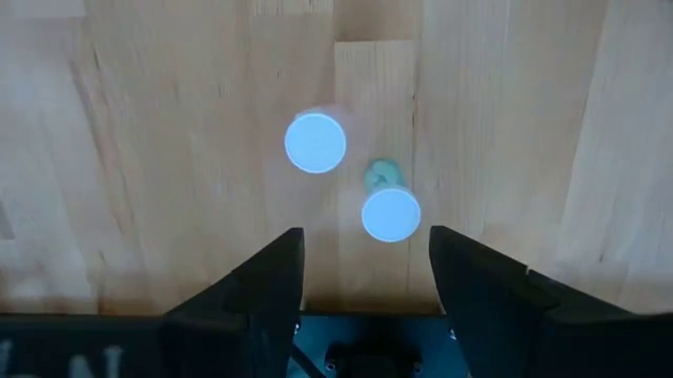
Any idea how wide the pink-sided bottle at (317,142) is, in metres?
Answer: Around 0.026 metres
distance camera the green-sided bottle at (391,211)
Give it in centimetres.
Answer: Around 14.9 centimetres
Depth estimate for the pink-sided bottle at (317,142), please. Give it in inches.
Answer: Around 5.6 inches
